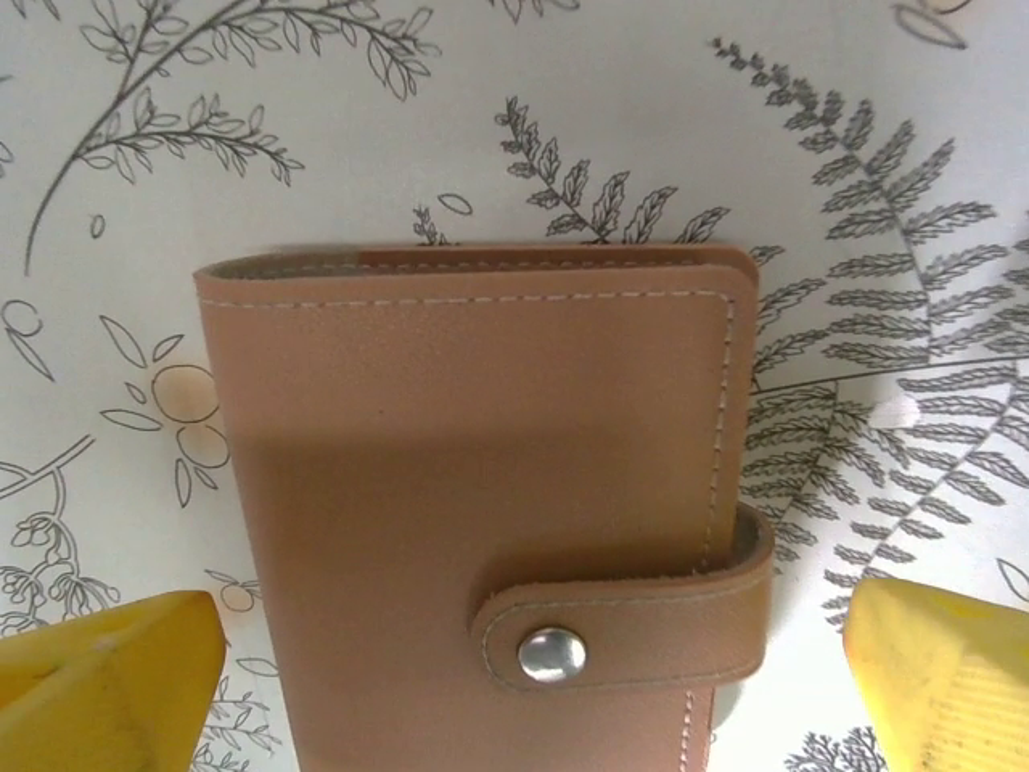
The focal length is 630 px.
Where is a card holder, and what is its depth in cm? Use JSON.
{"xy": [484, 467], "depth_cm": 8.5}
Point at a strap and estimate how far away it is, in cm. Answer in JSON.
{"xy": [643, 618], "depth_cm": 8.7}
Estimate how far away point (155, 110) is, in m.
0.092
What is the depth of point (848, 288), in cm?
9.1
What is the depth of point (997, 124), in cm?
8.2
